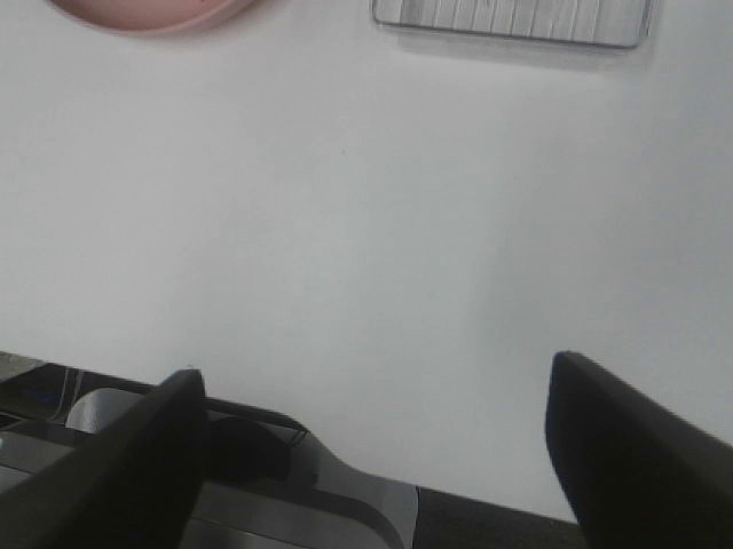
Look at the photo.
- Where does the pink plate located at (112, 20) sit relative to the end effector, in its frame, along all three axes?
- Left 148 millimetres, up 80 millimetres and forward 281 millimetres
